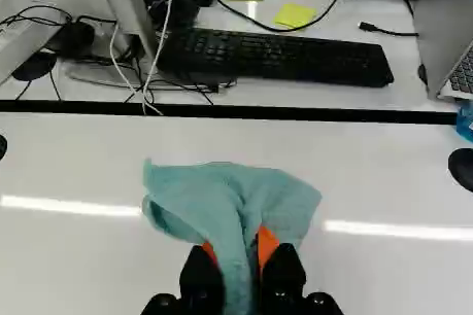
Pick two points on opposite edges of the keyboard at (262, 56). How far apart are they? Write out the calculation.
Physical size ≈ 43.4 cm
Edges: (162, 51), (388, 63)
Apparent size = √((388 − 162)² + (63 − 51)²) = 226 px
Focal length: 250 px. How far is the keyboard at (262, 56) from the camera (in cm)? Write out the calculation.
Distance = focal length × physical size / apparent size = 250 × 43.4 / 226 = 48.0 cm
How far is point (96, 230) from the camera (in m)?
0.35
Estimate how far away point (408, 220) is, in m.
0.36
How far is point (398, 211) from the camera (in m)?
0.36
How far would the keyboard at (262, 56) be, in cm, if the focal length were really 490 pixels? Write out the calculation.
Distance = focal length × physical size / apparent size = 490 × 43.4 / 226 = 94.1 cm
